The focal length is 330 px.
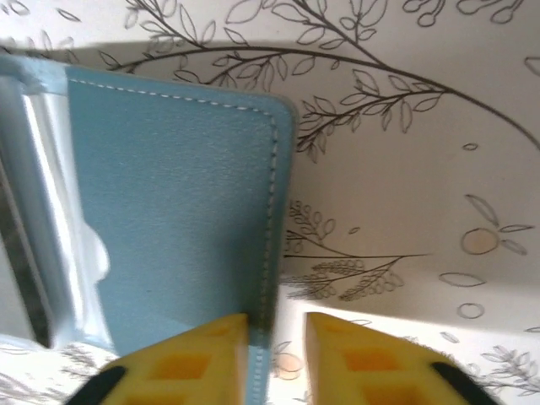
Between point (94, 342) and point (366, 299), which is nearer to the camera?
point (366, 299)

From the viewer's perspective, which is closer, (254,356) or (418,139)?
(418,139)

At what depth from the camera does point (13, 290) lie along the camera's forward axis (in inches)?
4.27

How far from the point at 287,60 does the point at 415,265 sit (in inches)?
2.49

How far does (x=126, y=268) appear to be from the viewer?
0.337 feet

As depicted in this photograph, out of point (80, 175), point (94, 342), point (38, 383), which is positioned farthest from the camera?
point (38, 383)

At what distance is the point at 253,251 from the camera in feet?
0.29

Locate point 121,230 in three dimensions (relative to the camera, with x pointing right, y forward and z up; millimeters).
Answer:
(-45, 97, -8)

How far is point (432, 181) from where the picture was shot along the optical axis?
0.263 ft

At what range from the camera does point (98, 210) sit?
97 mm

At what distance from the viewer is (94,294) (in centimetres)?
11.4

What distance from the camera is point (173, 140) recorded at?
83mm

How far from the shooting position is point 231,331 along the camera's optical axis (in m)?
0.08

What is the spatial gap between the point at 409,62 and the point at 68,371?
0.578 ft

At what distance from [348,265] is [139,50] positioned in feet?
0.26

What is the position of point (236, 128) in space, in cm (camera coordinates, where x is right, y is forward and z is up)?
(-0.8, 7.8, 1.7)

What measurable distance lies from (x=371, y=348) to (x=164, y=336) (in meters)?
0.07

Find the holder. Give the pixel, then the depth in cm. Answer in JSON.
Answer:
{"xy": [169, 211], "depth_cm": 9.1}
